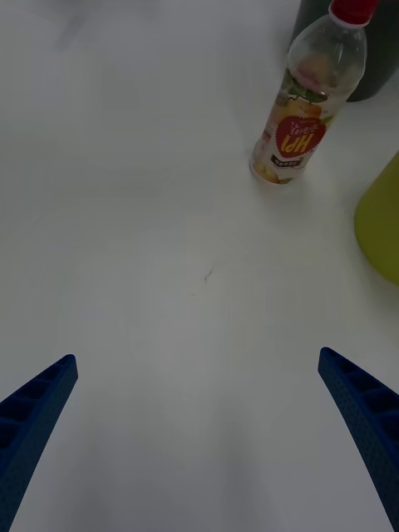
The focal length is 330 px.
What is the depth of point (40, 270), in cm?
32.6
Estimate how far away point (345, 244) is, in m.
0.390
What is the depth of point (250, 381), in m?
0.320
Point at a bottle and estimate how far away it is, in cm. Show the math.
Pixel: (309, 100)
Edge pixels: (283, 77), (346, 99)
Size in pixels = √((346 - 283)² + (99 - 77)²) = 67 px
True size ≈ 5.9 cm
Distance from the camera = focal length · true size / size in pixels = 330 · 5.9 / 67 = 29.1 cm
